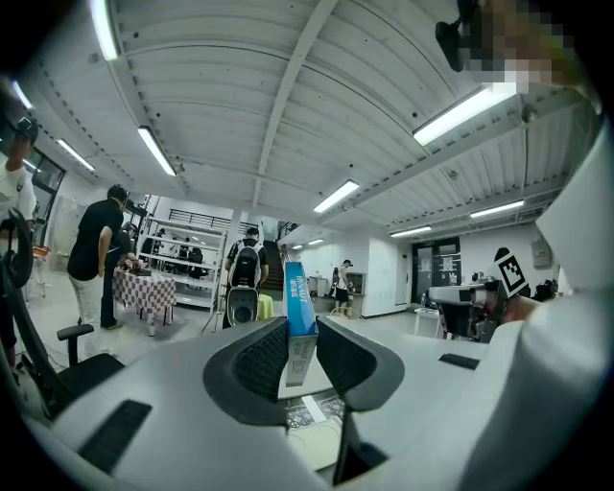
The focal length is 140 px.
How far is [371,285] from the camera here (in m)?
3.906

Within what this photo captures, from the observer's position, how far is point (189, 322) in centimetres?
196.4

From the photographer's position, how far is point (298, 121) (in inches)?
56.38

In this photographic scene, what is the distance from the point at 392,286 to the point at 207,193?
20.494 feet

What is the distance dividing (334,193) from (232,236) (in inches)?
107.44

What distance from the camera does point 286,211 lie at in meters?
4.128

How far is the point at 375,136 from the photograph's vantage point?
147.9cm

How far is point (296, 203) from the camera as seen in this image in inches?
144.30

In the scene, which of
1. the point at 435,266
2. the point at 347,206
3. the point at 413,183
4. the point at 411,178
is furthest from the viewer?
the point at 435,266

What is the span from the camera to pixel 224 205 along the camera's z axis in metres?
3.488

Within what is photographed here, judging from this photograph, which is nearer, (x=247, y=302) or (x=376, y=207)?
(x=247, y=302)

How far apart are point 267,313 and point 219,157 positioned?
8.670 ft

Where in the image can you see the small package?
[297,300]

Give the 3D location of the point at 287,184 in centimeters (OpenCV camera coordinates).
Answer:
(-31.6, -116.6, 263.0)

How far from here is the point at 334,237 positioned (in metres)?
5.525

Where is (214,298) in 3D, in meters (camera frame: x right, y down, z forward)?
(-2.014, 1.205, 2.848)

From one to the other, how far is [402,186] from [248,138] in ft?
8.999

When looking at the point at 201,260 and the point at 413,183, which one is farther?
the point at 201,260
